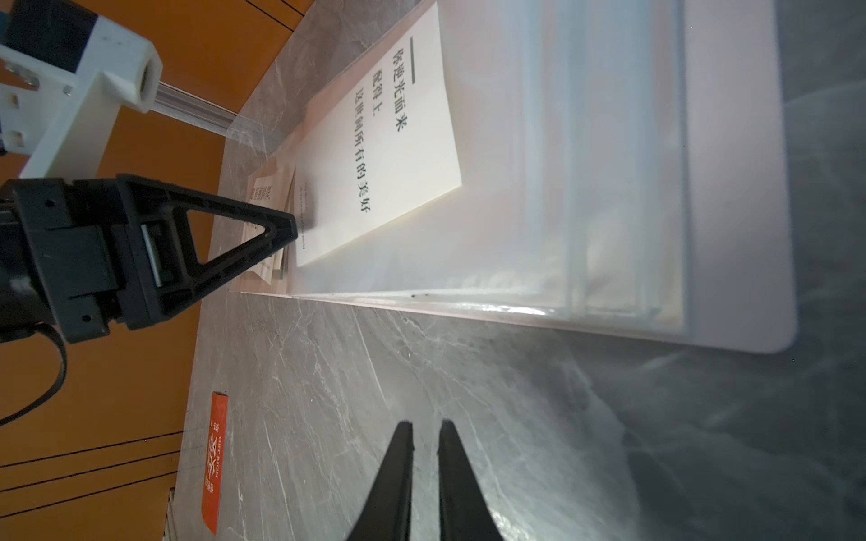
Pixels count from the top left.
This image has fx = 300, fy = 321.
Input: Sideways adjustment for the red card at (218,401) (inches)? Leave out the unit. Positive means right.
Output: -11.2
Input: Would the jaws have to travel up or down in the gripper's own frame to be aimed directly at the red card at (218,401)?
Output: down
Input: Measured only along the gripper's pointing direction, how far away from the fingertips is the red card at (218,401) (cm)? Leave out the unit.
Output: 22.8
